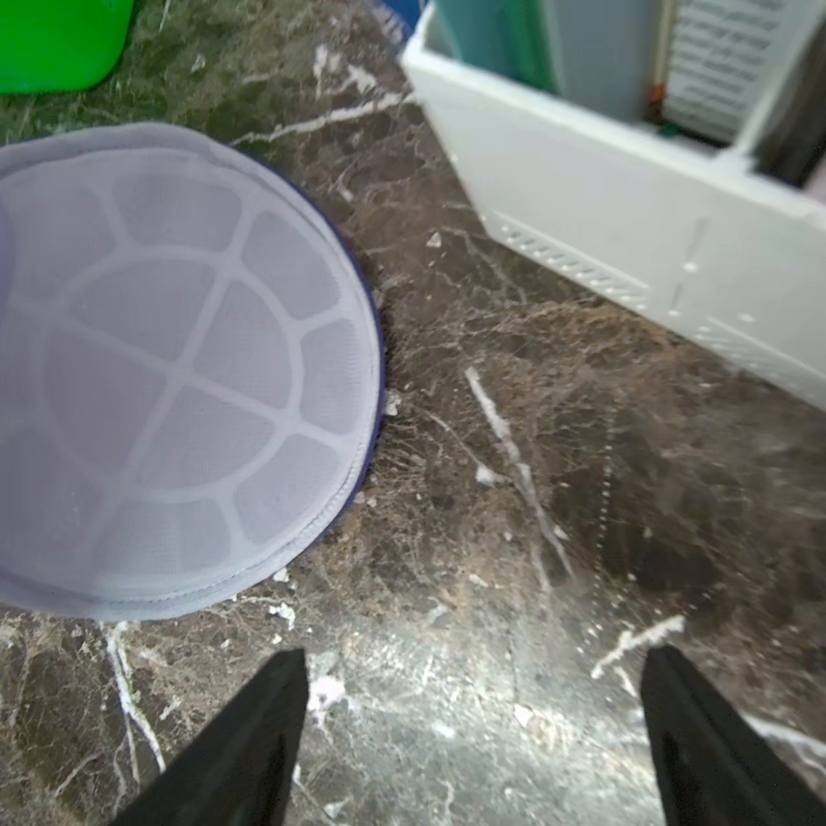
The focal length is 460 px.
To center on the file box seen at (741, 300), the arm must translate right.
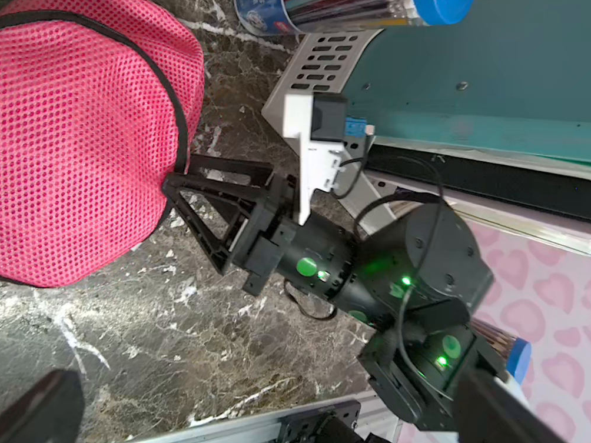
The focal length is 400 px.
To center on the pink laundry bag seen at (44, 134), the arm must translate left.
